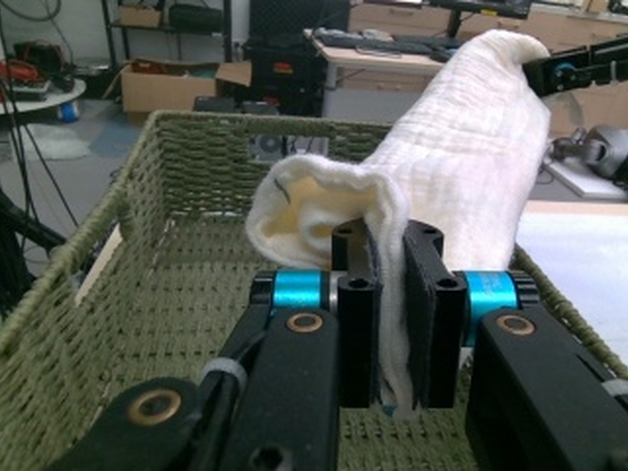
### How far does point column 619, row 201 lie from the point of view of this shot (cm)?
211.9 cm

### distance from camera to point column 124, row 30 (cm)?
287.4 cm

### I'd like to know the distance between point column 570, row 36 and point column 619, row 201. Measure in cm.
110.3 cm

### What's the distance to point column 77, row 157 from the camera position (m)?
2.132 m

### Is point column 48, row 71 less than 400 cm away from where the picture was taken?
Yes

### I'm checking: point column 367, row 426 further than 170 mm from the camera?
Yes

